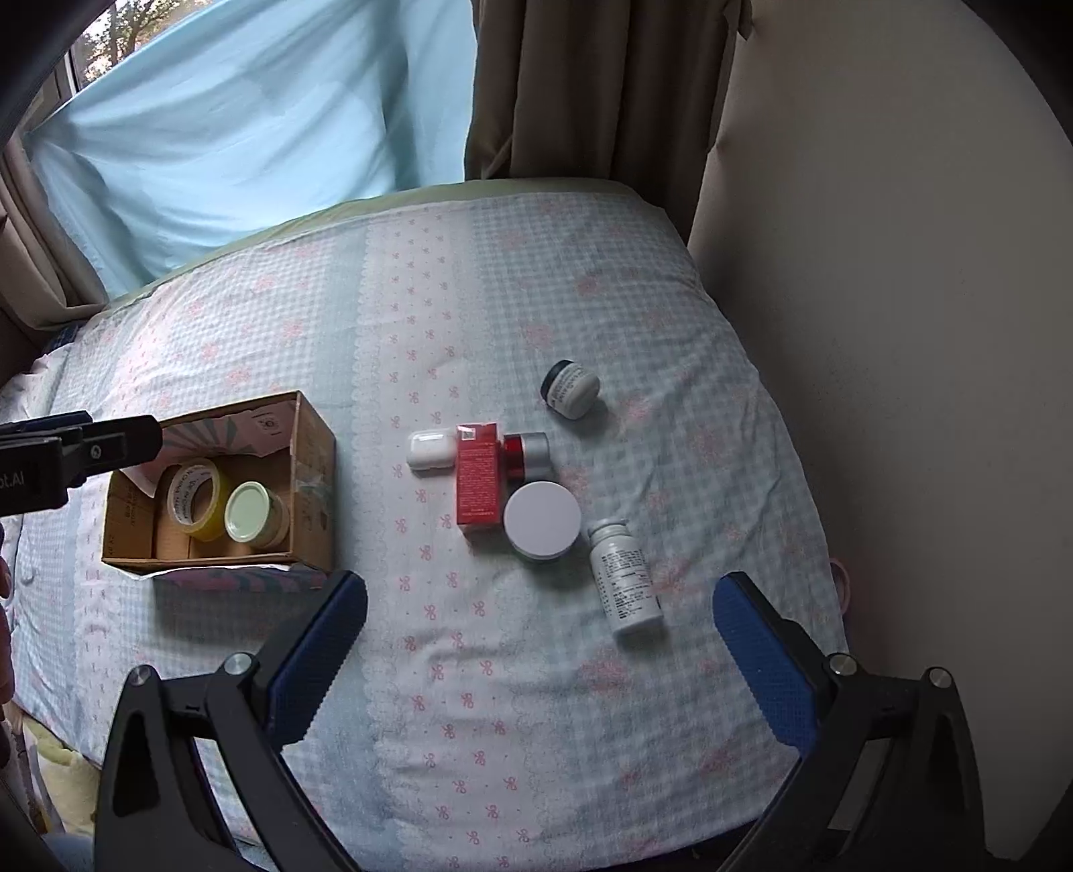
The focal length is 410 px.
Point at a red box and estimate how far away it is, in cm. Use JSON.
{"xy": [478, 485], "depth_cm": 39.0}
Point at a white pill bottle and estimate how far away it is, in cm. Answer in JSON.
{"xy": [620, 570], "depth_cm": 35.0}
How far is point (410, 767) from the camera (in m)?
0.299
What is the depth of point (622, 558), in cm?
35.6
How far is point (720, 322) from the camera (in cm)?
55.4
